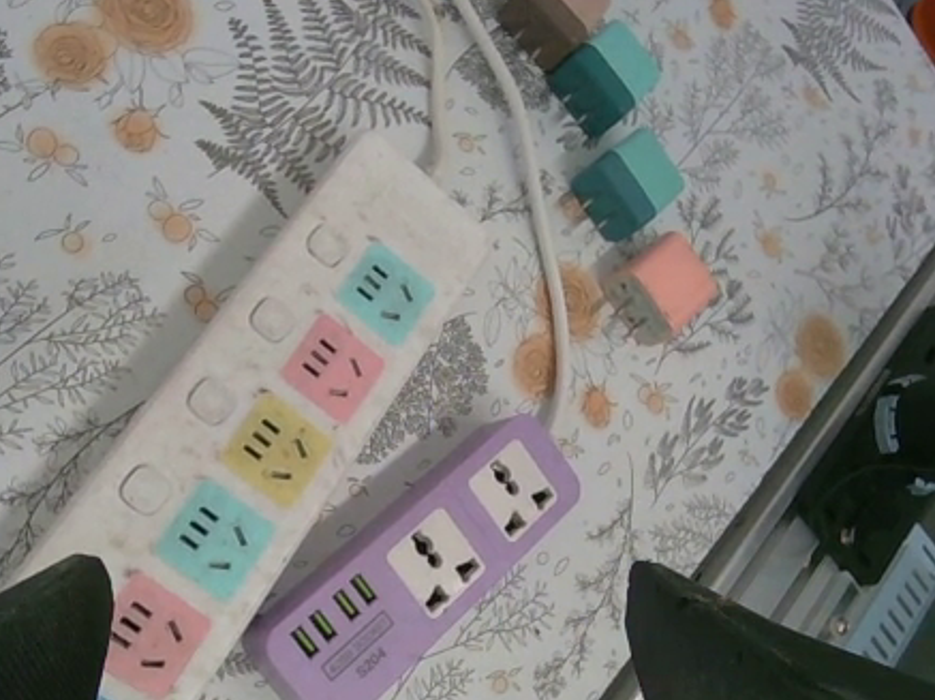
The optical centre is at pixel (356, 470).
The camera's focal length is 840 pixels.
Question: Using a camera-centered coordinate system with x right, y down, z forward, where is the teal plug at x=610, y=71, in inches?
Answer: (5.1, -8.0, 16.7)

